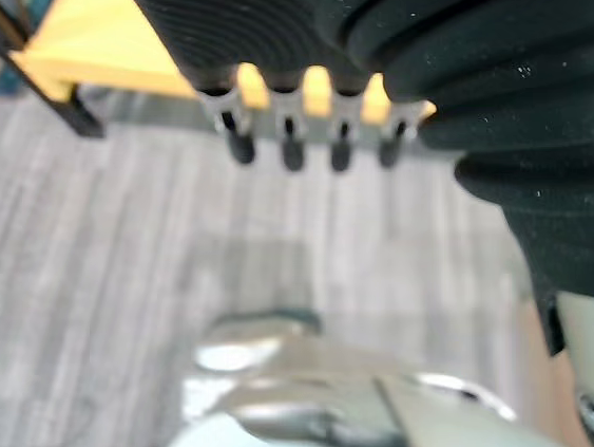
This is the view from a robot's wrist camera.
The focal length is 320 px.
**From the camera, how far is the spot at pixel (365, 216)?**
62.5 centimeters

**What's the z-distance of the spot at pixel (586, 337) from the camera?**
8.0 centimeters

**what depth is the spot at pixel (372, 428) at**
13.5 centimeters

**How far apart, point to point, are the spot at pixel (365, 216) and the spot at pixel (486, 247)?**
24.8 centimeters

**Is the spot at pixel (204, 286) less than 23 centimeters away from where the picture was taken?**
nope

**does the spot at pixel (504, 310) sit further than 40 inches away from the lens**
nope

